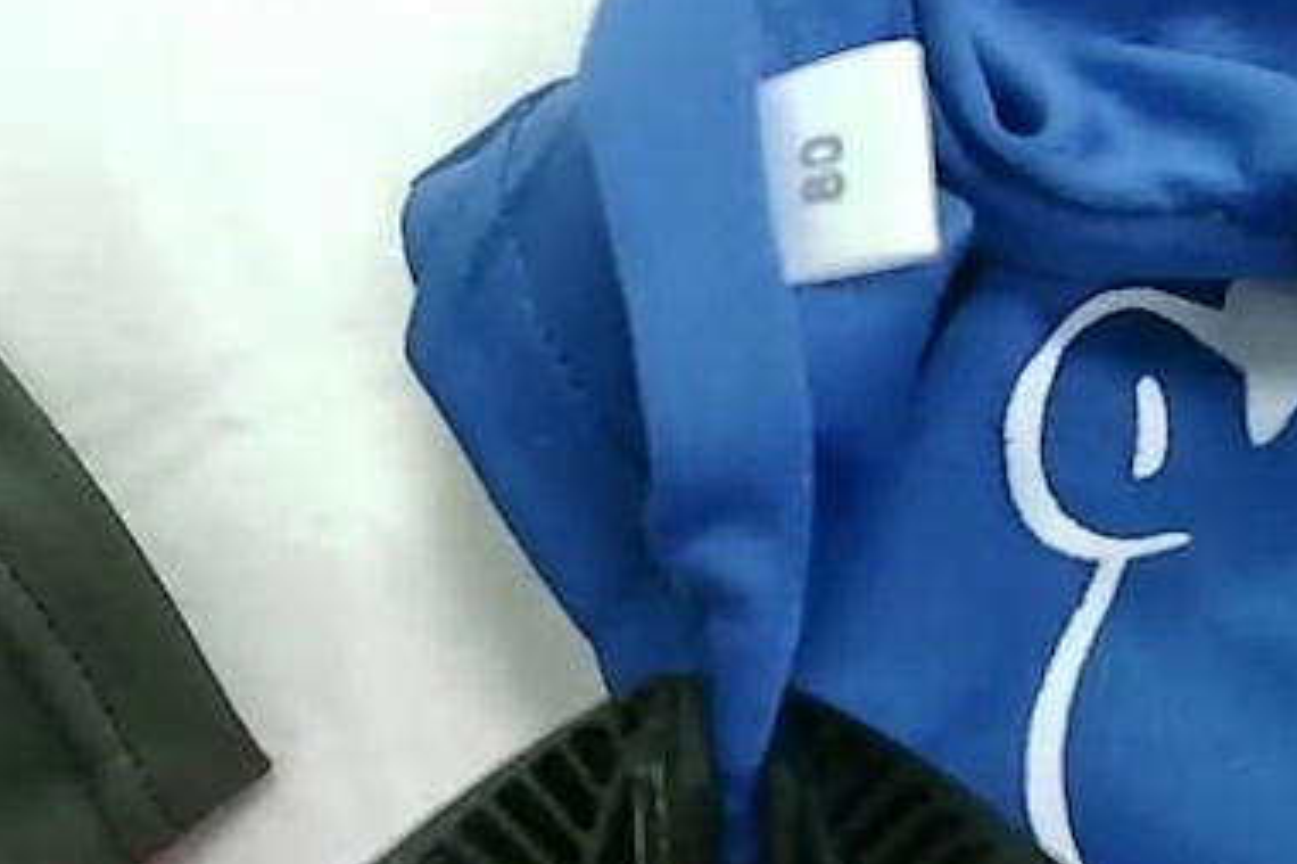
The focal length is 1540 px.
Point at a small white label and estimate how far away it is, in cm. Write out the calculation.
Location: (848, 131)
Edge pixels: (837, 57), (860, 274)
Size in pixels = sqrt((860 - 837)^2 + (274 - 57)^2) = 218 px
Physical size ≈ 2.0 cm
Distance = focal length * physical size / size in pixels = 1540 * 2.0 / 218 = 14.1 cm
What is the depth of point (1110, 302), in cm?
15.5
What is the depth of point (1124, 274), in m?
0.15
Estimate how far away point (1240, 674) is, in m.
0.15
